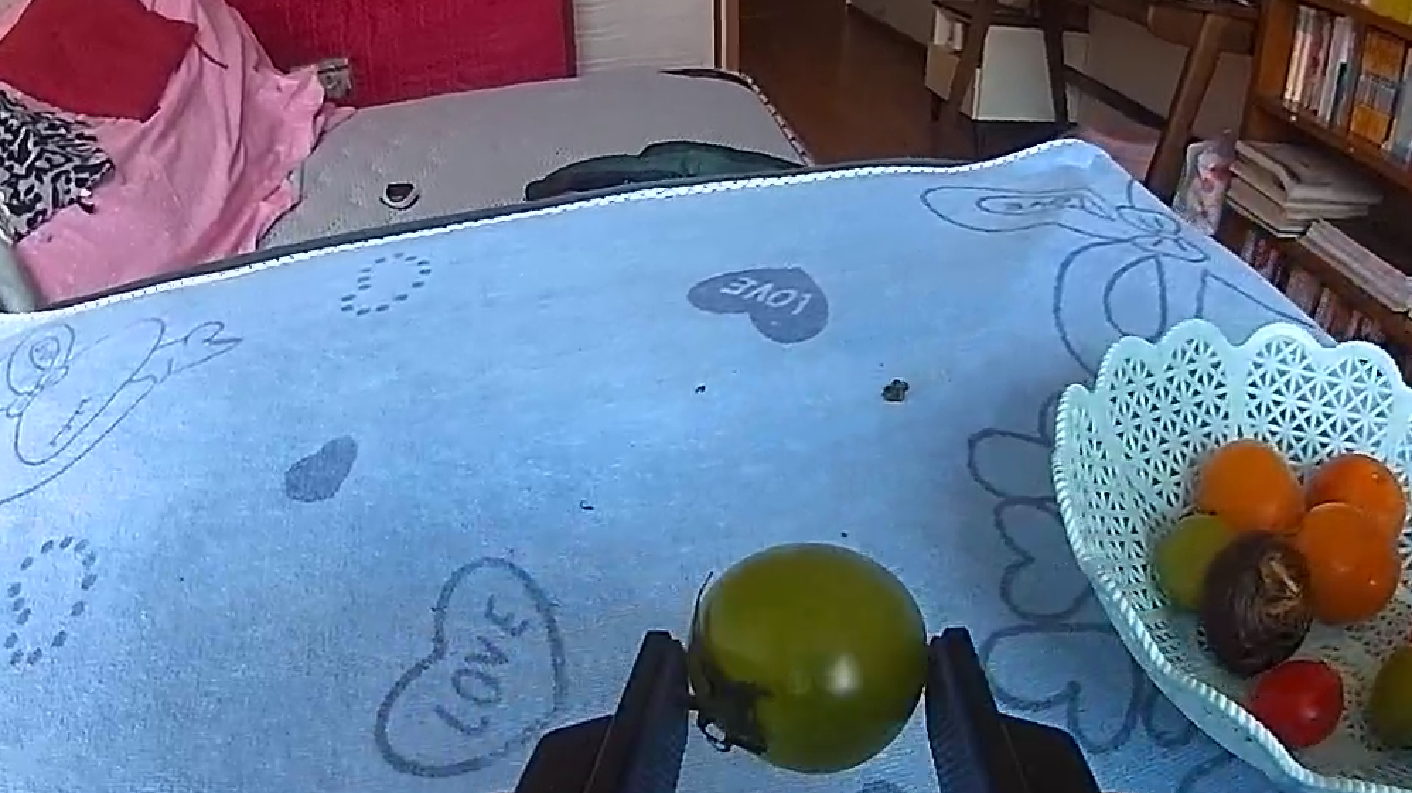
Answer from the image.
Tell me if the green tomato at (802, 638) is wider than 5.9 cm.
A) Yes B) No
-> B
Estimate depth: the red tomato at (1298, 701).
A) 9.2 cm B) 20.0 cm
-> B
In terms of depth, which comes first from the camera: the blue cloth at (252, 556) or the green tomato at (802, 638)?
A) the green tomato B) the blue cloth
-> A
